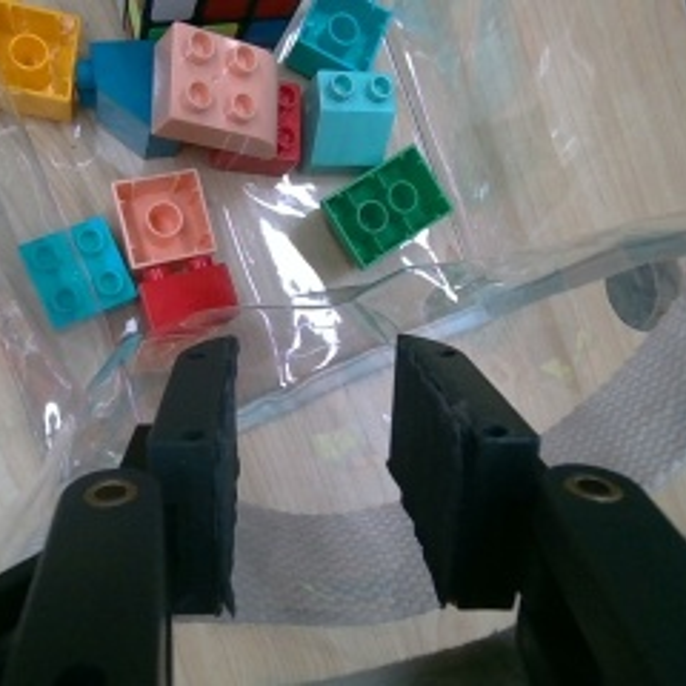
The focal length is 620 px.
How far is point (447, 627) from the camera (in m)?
0.269
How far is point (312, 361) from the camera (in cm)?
25.7
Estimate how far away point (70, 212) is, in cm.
23.6
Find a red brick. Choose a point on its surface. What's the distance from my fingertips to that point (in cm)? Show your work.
Where the fingertips would meet: at (314, 379), depth ≈ 11.2 cm
Red brick: at (187, 301), depth ≈ 22.1 cm
Forward = object depth − fingertip depth = 22.1 − 11.2 = 10.9 cm
Right of the fingertips ≈ -3.6 cm
Down from the fingertips ≈ -2.1 cm
Total distance = √(forward² + right² + down²) = √(10.9² + (-3.6)² + (-2.1)²) = 11.7 cm
